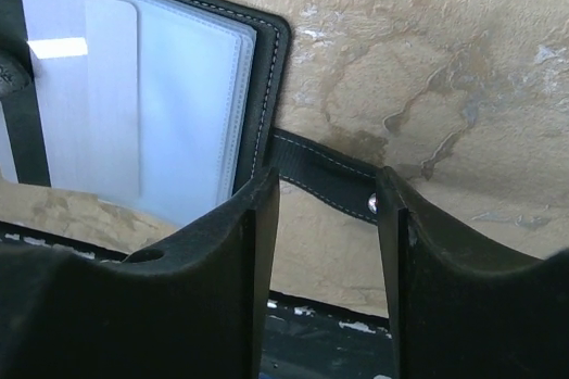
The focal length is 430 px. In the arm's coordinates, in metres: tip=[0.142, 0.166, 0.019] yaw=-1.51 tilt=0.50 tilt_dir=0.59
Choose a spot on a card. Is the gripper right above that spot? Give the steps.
Card: pixel (66, 130)
Where the gripper would land: (334, 161)
Offset right in the image ~ -0.109 m
Offset up in the image ~ 0.005 m
Image right, in the arm's axes = (cos(yaw), sin(yaw)) = (cos(-1.51), sin(-1.51)) = (0.061, -0.998)
Image up, in the arm's axes = (-sin(yaw), cos(yaw)) = (0.998, 0.061)
Move = offset right * image right + offset up * image up = -0.109 * (0.061, -0.998) + 0.005 * (0.998, 0.061) = (-0.002, 0.109) m
Goal = tip + move = (0.142, 0.166) + (-0.002, 0.109) = (0.140, 0.275) m
Length of the move = sqrt((-0.002)**2 + 0.109**2) = 0.109 m
Lined up (within 0.02 m)? 0.109 >= 0.02, so no
